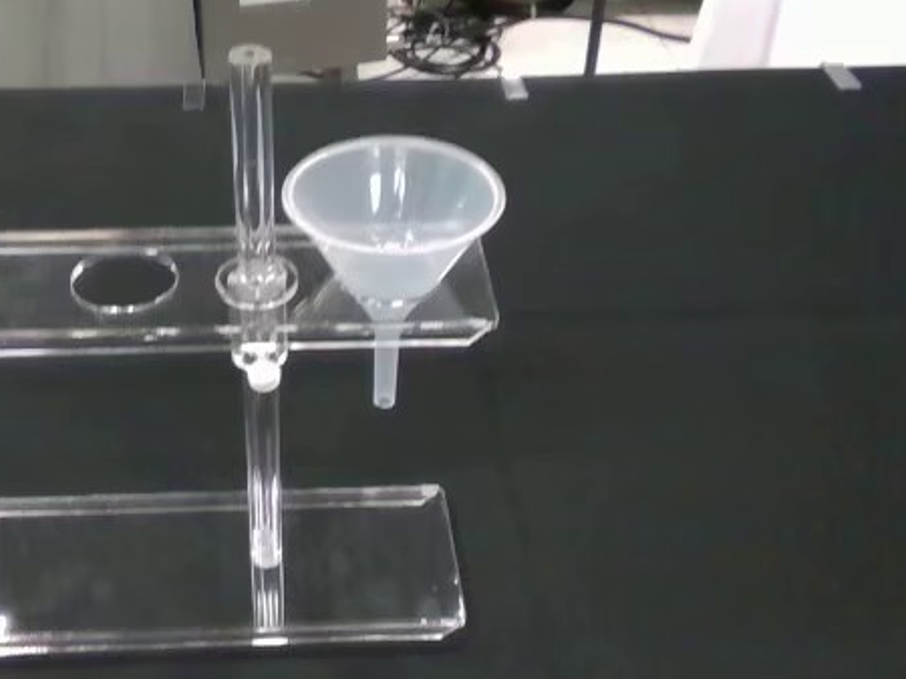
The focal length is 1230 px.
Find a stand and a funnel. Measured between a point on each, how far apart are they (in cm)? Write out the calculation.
Stand: pixel (252, 190), depth ~ 49.0 cm
Funnel: pixel (393, 224), depth ~ 53.3 cm
Gap in the image plane ~ 6.0 cm
Depth gap = 53.3 - 49.0 = 4.3 cm
Total distance = sqrt(gap in the image plane**2 + depth gap**2) = sqrt(6.0**2 + 4.3**2) = 7.4 cm
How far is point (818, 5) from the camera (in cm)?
160.6
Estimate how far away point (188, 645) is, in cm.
60.4
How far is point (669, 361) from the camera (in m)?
0.775
